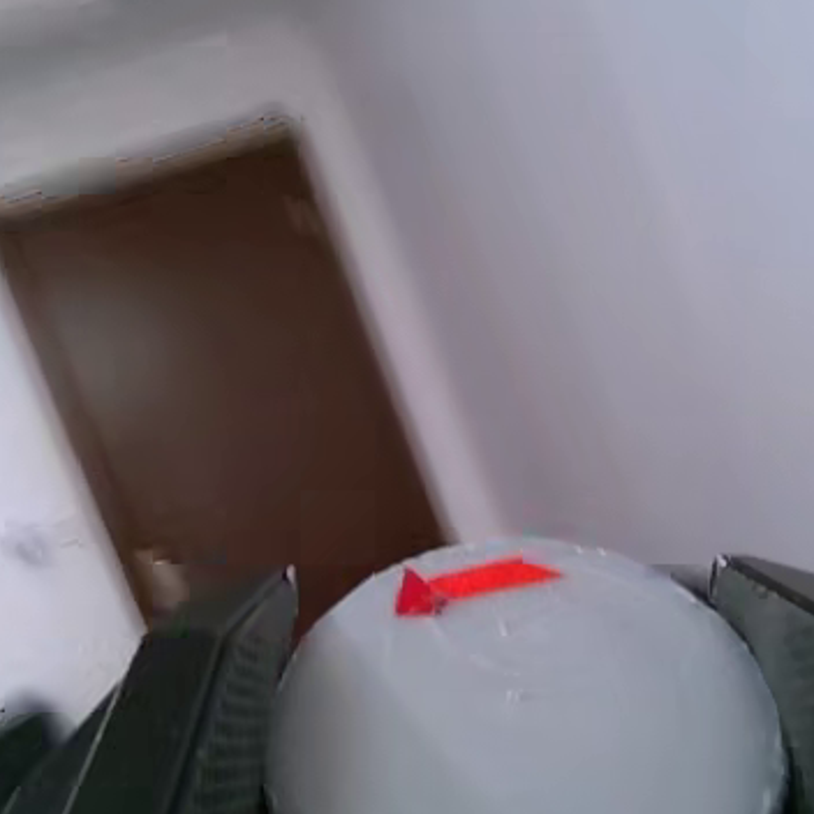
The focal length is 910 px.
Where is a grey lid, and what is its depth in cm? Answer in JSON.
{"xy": [528, 780], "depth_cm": 7.8}
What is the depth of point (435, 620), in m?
0.094
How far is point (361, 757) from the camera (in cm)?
8.2
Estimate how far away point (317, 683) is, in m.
0.091
